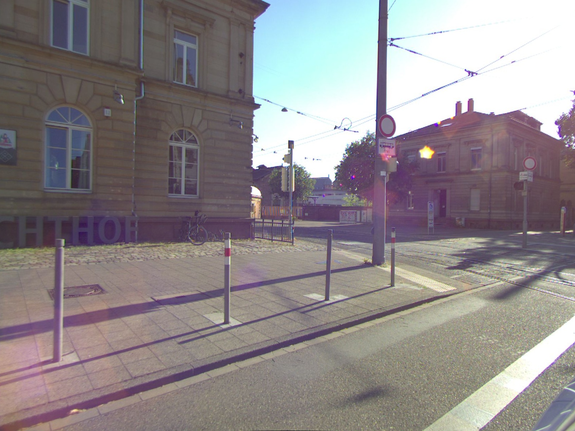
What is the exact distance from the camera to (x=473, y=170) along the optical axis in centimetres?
3465

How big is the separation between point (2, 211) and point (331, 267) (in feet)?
31.6

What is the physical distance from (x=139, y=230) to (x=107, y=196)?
5.63 feet

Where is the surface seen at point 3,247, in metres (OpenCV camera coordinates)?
(-7.97, 0.86, 10.07)

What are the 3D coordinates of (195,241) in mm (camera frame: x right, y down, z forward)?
(-3511, 957, 13652)

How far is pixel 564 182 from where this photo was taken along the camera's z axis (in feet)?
137

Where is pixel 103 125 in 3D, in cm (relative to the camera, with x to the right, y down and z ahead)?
(-617, -292, 1197)

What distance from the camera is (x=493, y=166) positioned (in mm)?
33485

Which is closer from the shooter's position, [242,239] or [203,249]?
[203,249]

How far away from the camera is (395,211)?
4199 cm

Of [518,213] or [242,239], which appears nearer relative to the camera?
[242,239]

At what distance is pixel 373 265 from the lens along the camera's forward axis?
902 cm

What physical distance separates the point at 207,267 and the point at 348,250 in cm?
636

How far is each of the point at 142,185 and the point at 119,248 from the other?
310 centimetres

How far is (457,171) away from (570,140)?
698 inches

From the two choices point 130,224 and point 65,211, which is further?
point 130,224

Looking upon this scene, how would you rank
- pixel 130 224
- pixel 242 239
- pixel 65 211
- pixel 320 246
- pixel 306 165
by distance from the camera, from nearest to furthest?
pixel 65 211
pixel 130 224
pixel 320 246
pixel 242 239
pixel 306 165

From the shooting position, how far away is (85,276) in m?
6.92

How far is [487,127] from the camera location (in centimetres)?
3390

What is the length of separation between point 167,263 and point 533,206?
39882mm

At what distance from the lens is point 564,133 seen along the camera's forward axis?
136ft

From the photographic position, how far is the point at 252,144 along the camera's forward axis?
53.0ft

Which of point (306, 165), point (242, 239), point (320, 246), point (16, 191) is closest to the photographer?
point (16, 191)
